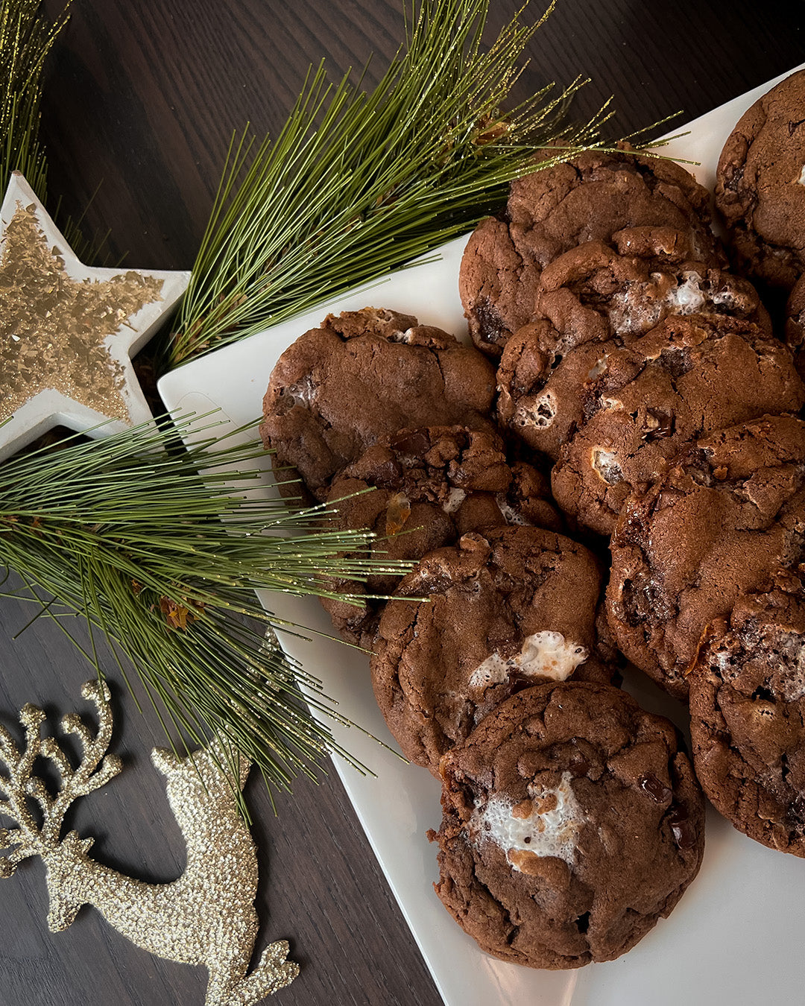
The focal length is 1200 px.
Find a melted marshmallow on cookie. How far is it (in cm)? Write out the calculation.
Pixel: (532, 660)
Edges: (470, 675), (585, 649)
Apparent span = sqrt((585 - 470)^2 + (675 - 649)^2) = 118 px
Actual span: about 3.5 cm
Depth = focal length * actual span / apparent span = 1200 * 3.5 / 118 = 35.6 cm
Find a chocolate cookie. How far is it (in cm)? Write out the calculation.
Pixel: (568, 826)
Edges: (511, 960), (622, 691)
Apparent span = sqrt((622 - 511)^2 + (960 - 691)^2) = 291 px
Actual span: about 8.2 cm
Depth = focal length * actual span / apparent span = 1200 * 8.2 / 291 = 33.8 cm
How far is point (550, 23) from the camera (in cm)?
45.2
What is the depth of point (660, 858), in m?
0.336
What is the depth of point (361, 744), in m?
0.372
